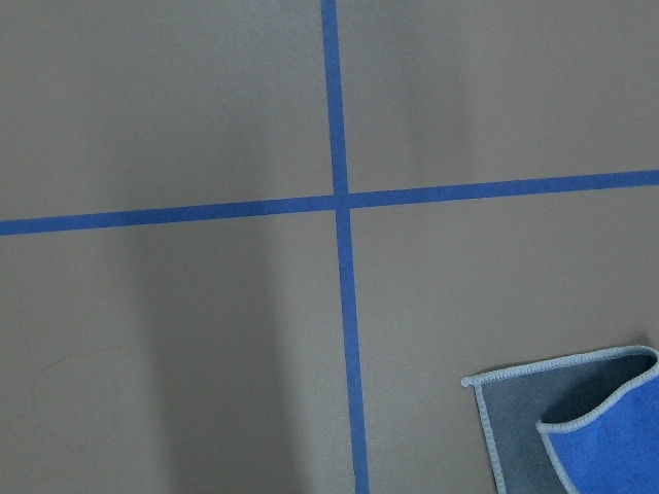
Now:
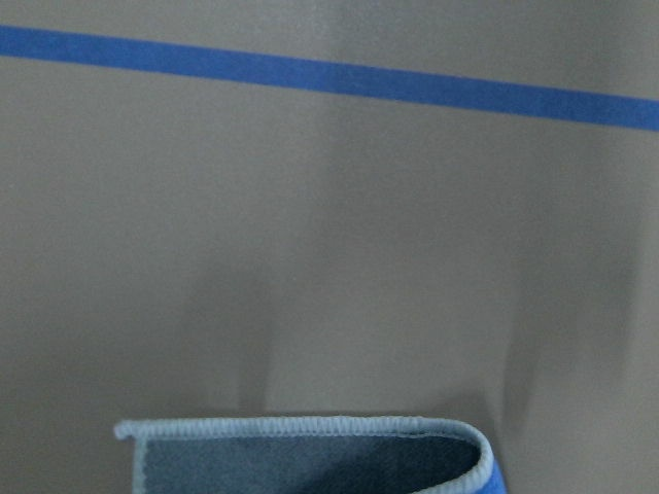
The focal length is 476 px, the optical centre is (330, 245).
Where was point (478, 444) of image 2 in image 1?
[650, 354]
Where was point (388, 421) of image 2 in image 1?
[600, 352]
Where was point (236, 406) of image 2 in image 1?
[516, 360]
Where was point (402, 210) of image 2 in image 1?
[585, 244]
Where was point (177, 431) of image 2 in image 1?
[495, 377]
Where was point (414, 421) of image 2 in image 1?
[613, 350]
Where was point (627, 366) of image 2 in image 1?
out of view
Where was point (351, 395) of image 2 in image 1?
[575, 344]
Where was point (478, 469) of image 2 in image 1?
[656, 365]
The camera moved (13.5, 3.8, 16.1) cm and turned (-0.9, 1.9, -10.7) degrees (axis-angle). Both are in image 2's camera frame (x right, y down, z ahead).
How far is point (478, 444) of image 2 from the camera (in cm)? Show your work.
Match in image 1: (650, 354)
Lens distortion: small
With the camera's turn undone = (650, 354) rotated by (0.9, -1.9, 10.7) degrees = (602, 399)
Shift in x = 602 − 478 = 124 px
Pixels from centre = 602 − 330 = 272 px
Depth = (focal length × move right − pixels from centre × move ahead) ÷ shift = (476 × 13.5 − 272 × 16.1) ÷ 124 = (6426 − 4379.2) ÷ 124 = 2046.8 ÷ 124 = 16.5 cm
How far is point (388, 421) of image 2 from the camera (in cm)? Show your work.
Match in image 1: (600, 352)
Lens distortion: small
With the camera's turn undone = (600, 352) rotated by (0.9, -1.9, 10.7) degrees = (555, 388)
Shift in x = 555 − 388 = 167 px
Pixels from centre = 555 − 330 = 225 px
Depth = (focal length × move right − pixels from centre × move ahead) ÷ shift = (476 × 13.5 − 225 × 16.1) ÷ 167 = (6426 − 3622.5) ÷ 167 = 2803.5 ÷ 167 = 16.8 cm
